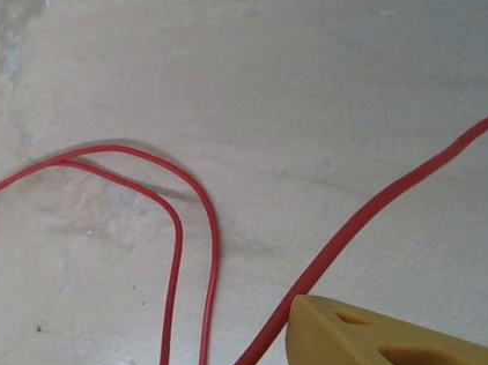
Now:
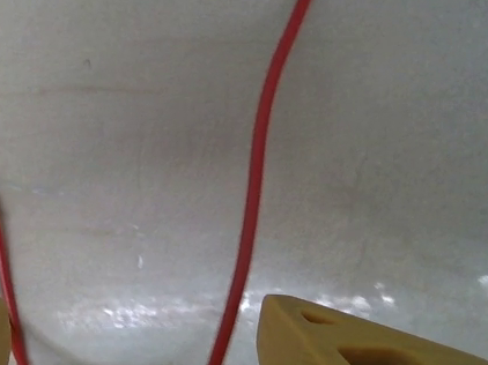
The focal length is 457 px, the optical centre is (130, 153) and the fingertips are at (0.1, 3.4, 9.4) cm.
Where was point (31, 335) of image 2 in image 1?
[215, 357]
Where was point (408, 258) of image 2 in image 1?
out of view
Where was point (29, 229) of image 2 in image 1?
[240, 273]
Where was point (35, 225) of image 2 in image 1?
[246, 271]
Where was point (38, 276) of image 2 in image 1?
[237, 311]
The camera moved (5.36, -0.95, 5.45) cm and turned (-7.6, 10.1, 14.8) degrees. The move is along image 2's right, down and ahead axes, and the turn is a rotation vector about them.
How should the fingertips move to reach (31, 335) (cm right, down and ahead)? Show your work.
In image 1: (215, 357)
Lens distortion: small
With the camera's turn undone = (215, 357) rotated by (7.6, -10.1, -14.8) degrees = (170, 268)
Shift in x = 170 − 31 = 139 px
Pixels from centre = 170 − 130 = 40 px
Depth = (focal length × move right − pixels from centre × move ahead) ÷ shift = (457 × 5.36 − 40 × 5.45) ÷ 139 = (2449.52 − 218) ÷ 139 = 2231.52 ÷ 139 = 16.1 cm
Right of the camera = (x − centre x) × depth ÷ focal length = (31 − 130) × 16.1 ÷ 457 = -3.5 cm
Down from the camera = (y − centre y) × depth ÷ focal length = (335 − 153) × 16.1 ÷ 457 = 6.4 cm
From the fingertips = (right, down, depth) − fingertips = (-3.5, 6.4, 16.1) − (0.1, 3.4, 9.4) = (-3.6, 3.0, 6.7) cm
Would the fingertips close on that exact spot? no
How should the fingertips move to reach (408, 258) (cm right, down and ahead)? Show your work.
In image 1: out of view, so can't triangulate
Estimated depth ≈ 11.4 cm
Right of the camera = (x − centre x) × depth ÷ focal length = (408 − 130) × 11.4 ÷ 457 = 6.9 cm
Down from the camera = (y − centre y) × depth ÷ focal length = (258 − 153) × 11.4 ÷ 457 = 2.6 cm
From the fingertips = (right, down, depth) − fingertips = (6.9, 2.6, 11.4) − (0.1, 3.4, 9.4) = (6.8, -0.8, 2.0) cm
Would the fingertips close on that exact spot? no
